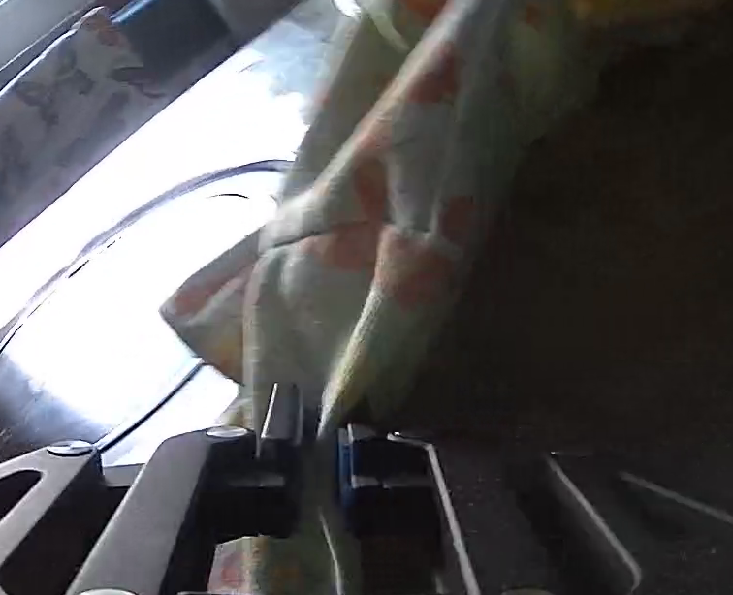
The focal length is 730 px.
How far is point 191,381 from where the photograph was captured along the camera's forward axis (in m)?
0.291

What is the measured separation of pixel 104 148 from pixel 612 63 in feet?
5.735

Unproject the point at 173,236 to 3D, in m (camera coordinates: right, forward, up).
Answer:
(-0.117, 0.426, 0.036)

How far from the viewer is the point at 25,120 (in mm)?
1749

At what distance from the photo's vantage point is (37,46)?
2.055 m

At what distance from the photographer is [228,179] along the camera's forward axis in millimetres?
453

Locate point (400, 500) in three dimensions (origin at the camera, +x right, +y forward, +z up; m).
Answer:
(0.005, 0.101, -0.029)

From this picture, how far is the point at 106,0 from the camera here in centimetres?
219.7

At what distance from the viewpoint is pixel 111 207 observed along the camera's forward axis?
0.548m

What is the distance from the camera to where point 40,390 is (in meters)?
0.356

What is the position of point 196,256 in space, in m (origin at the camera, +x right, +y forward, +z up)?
(-0.093, 0.386, 0.022)

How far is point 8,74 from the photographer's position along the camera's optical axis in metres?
2.026

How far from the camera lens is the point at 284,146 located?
0.435m
